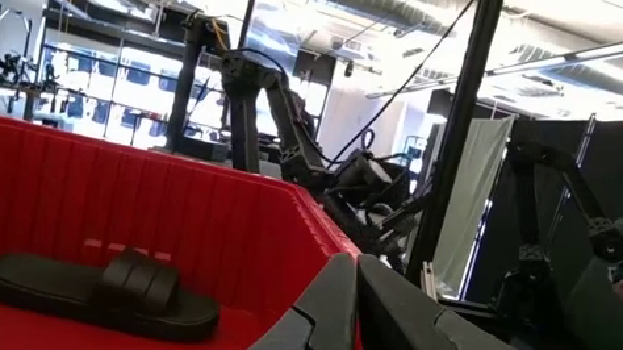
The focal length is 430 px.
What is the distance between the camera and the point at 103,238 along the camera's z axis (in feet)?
1.931

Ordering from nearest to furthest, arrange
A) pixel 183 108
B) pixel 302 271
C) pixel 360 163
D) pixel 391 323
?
pixel 391 323
pixel 302 271
pixel 360 163
pixel 183 108

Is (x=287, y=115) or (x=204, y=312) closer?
(x=204, y=312)

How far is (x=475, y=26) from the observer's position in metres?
0.776

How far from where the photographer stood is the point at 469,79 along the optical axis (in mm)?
775

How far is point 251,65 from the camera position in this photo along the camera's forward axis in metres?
0.761

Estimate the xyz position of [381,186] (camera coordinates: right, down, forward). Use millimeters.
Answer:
(112, 18, 679)

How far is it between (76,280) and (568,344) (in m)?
1.912

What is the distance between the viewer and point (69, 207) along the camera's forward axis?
0.575 meters

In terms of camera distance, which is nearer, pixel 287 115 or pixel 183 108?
pixel 287 115

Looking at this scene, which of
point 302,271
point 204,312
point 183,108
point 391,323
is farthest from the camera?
point 183,108

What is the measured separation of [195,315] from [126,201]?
0.620ft

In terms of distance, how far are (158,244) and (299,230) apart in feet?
0.841

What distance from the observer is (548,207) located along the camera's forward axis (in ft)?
10.951

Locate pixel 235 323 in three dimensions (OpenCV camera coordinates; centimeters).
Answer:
(-10.5, 20.5, 58.1)

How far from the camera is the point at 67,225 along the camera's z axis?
22.74 inches

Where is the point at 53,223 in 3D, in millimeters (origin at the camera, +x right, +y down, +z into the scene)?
(-352, 65, 573)

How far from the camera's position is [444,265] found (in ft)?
14.364

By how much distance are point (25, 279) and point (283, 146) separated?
411 mm

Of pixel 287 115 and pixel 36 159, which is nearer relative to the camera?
pixel 36 159

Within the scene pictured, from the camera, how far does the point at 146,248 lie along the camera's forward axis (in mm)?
600

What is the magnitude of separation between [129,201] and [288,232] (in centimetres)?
23.9

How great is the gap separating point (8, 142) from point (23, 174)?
1.71 inches
